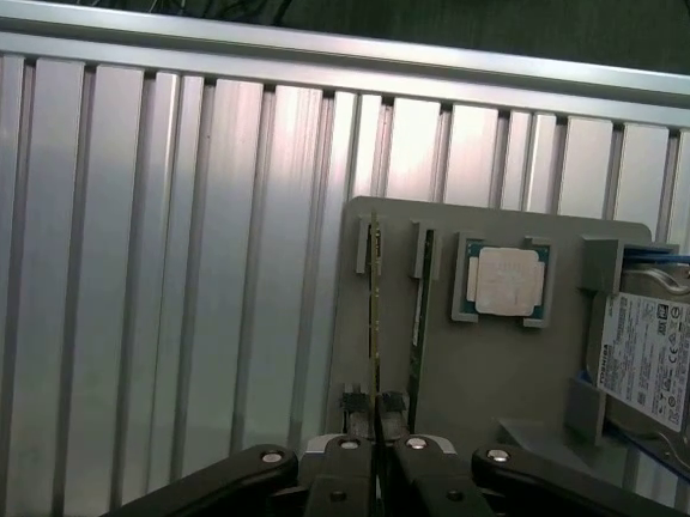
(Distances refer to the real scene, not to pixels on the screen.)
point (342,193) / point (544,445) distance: 8.1 inches.
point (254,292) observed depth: 12.6 inches.
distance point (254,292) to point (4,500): 8.8 inches.
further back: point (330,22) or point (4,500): Point (330,22).
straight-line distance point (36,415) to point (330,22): 42.0 inches.
